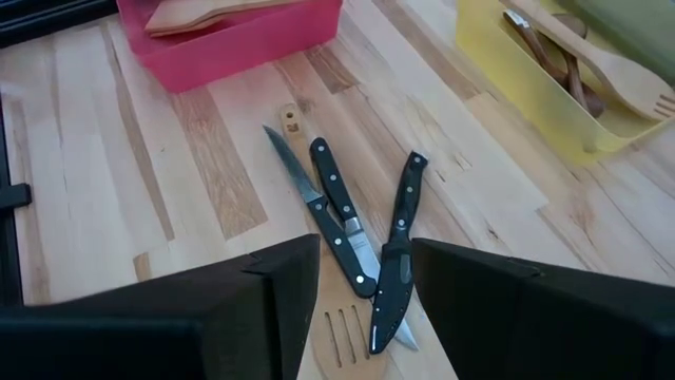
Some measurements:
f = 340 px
- Quick one: depth of the knives at (x=353, y=228)? Roughly is fine.
- 33 cm
- At what distance from the camera does point (x=247, y=315) appear? Roughly is fine.
- 5 cm
- How do point (x=408, y=314) and point (x=609, y=76) compare, which is closer to the camera?
- point (x=408, y=314)
- Need depth of point (x=45, y=121) from the camera. Roughly is fine.
- 41 cm
- Between the pale slotted turner at (x=340, y=337) and point (x=553, y=330), what's closest to the camera?
- point (x=553, y=330)
